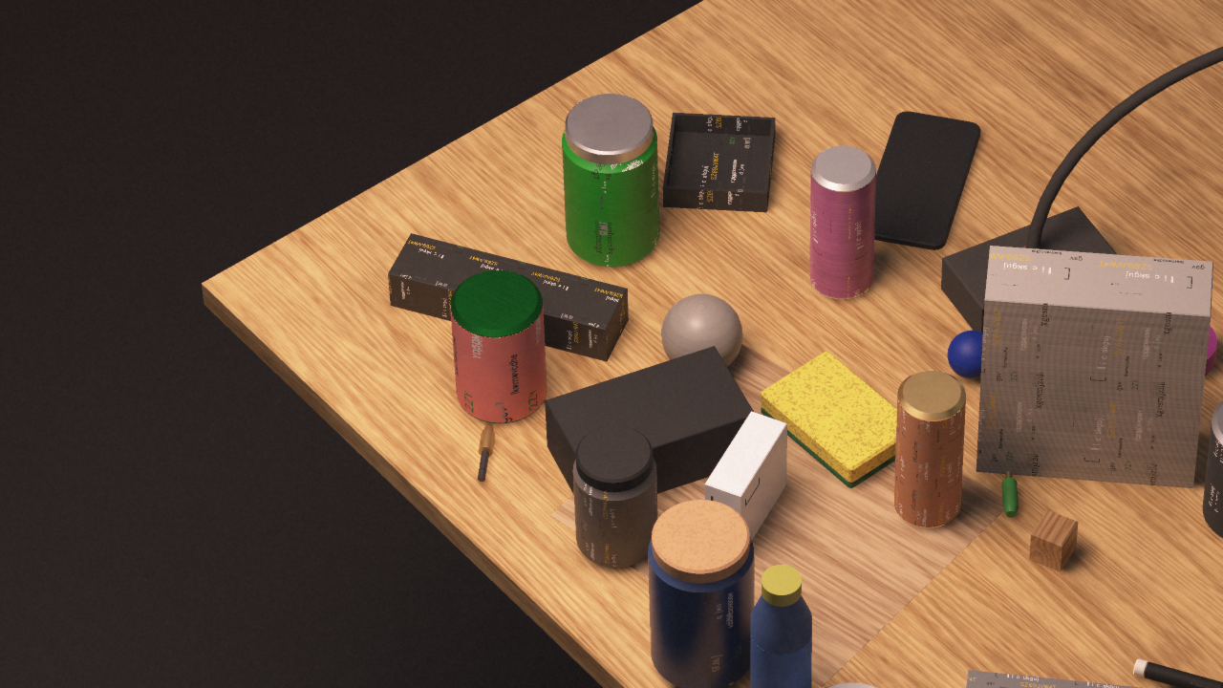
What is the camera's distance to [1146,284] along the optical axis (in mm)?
3505

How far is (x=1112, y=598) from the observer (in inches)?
139.70

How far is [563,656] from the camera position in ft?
15.119

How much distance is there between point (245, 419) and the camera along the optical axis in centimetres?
484.4

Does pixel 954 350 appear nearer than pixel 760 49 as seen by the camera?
Yes

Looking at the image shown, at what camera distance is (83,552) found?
472.0 cm

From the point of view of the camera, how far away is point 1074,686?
3458 millimetres

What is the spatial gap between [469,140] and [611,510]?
51.2cm

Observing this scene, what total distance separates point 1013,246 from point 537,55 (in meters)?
1.542

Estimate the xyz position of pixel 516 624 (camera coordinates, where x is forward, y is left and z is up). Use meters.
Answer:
(4.639, 0.097, -0.286)

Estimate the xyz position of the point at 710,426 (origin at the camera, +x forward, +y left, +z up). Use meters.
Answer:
(3.606, -0.078, -0.065)

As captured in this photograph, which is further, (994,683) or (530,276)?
(530,276)

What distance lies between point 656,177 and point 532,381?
0.726ft

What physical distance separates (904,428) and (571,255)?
416 millimetres

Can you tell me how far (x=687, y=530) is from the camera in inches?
134.56

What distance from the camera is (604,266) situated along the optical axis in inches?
149.73

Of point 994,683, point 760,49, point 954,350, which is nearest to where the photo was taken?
point 994,683
